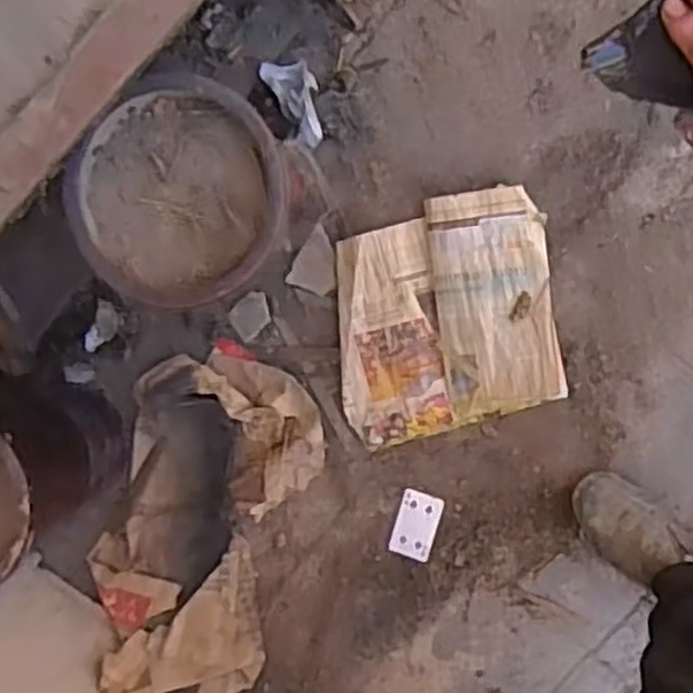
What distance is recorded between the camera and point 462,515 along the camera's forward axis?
4.096ft

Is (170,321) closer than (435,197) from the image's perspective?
No

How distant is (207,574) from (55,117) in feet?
2.469

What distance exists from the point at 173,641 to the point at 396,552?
37.5 centimetres

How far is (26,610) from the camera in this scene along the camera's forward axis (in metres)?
1.324

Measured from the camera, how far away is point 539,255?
45.74 inches

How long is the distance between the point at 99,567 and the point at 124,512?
3.88 inches

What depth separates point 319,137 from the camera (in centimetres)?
121.8

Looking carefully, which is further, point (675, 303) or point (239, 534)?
point (239, 534)

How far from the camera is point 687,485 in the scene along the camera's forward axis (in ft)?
3.841

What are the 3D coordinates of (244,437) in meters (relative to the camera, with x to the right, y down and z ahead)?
(-0.148, 0.134, 1.295)

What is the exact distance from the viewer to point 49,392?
53.52 inches

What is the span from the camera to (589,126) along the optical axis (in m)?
1.150

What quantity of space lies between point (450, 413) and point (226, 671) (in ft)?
1.724

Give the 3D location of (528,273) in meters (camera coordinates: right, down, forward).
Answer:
(0.251, -0.101, 1.168)

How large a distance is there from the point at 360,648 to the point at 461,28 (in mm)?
922

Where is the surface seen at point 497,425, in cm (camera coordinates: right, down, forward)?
(21.5, 11.2, 121.6)

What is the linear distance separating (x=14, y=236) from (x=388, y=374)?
61.2 centimetres

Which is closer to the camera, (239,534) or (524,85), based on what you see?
(524,85)

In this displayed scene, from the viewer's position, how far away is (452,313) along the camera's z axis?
3.964 feet

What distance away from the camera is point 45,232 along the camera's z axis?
138.0 cm
